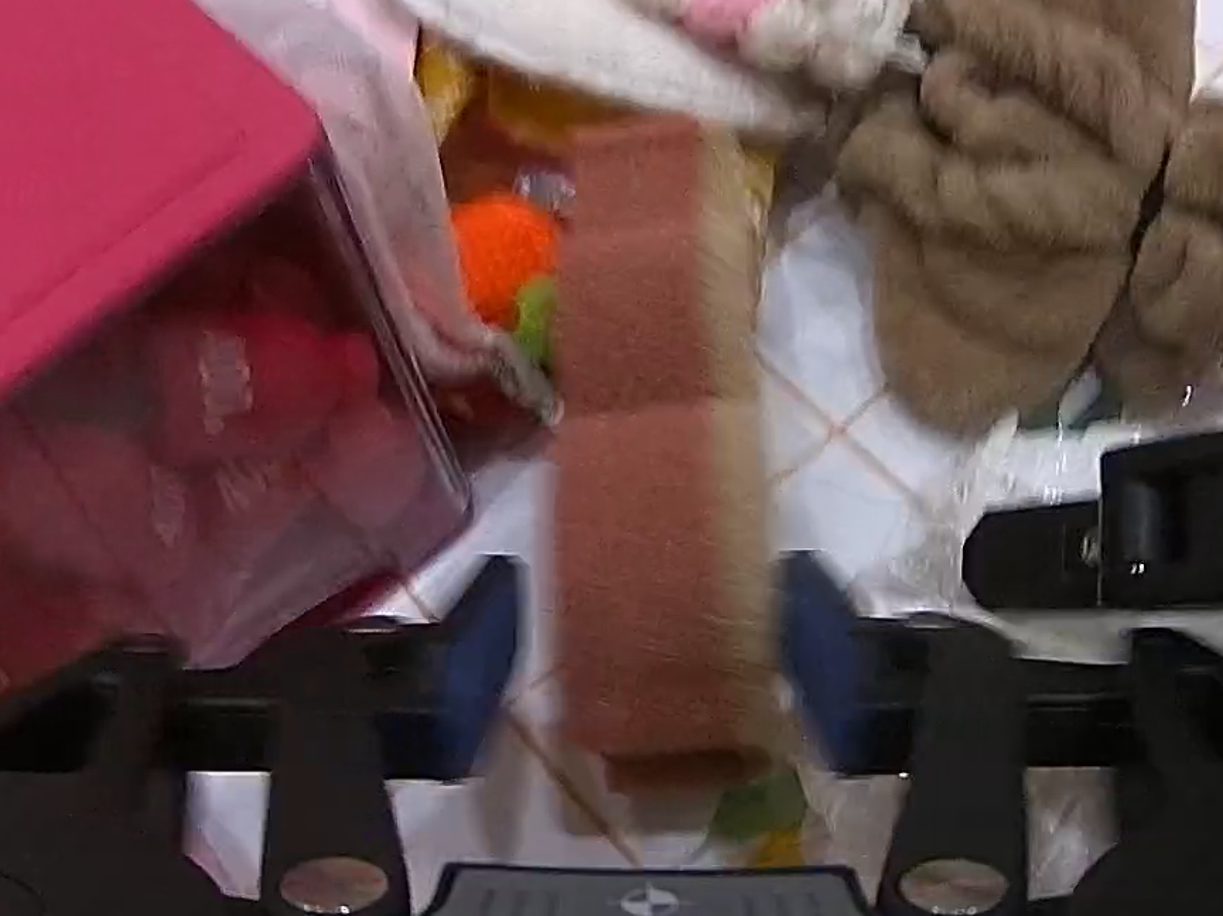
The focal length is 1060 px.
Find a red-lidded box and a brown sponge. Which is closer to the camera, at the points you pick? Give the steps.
Red-lidded box: pixel (43, 362), depth ≈ 12.0 cm
Brown sponge: pixel (662, 478), depth ≈ 15.1 cm
Compare the depths: 12.0 < 15.1
Closer: red-lidded box
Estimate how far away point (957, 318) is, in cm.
22.8
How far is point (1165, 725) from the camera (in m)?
0.08
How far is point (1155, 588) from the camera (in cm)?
10.2
